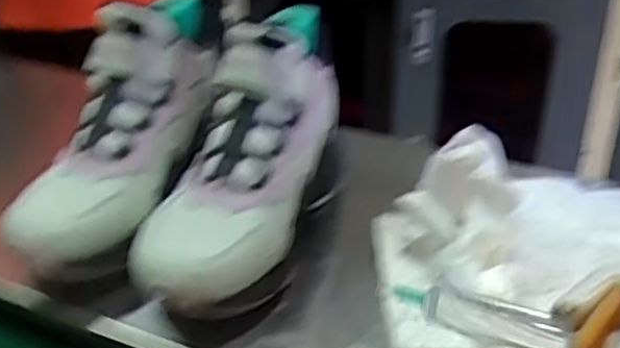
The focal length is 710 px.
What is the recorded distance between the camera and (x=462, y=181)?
0.407 m

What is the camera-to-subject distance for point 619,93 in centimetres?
157.0

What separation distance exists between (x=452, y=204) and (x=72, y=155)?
0.237m

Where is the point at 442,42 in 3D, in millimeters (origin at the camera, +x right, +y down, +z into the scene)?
(271, -270, 1453)

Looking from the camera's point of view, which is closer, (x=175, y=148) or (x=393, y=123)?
(x=175, y=148)

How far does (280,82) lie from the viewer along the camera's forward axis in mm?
424

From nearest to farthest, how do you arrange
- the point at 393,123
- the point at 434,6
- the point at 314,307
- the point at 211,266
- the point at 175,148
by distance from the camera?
the point at 211,266, the point at 314,307, the point at 175,148, the point at 434,6, the point at 393,123

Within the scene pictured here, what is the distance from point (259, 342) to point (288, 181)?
95 mm

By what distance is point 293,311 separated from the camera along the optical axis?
426 millimetres

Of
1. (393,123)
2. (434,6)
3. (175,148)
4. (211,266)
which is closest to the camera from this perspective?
(211,266)

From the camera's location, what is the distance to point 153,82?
45.9cm

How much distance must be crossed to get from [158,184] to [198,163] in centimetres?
4.1

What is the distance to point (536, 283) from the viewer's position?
0.398 meters

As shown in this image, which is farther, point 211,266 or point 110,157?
point 110,157

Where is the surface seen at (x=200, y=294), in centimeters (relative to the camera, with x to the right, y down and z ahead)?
(-5.9, 6.5, 38.4)

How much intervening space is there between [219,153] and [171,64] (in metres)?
0.083

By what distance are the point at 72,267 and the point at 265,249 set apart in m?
0.118

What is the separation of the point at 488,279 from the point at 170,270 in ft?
0.571

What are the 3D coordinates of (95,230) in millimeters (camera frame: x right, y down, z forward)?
(-124, 33, 412)

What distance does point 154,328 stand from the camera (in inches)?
16.00

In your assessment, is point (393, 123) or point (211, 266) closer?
point (211, 266)

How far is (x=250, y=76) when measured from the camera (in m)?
0.424

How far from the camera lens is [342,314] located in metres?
0.410
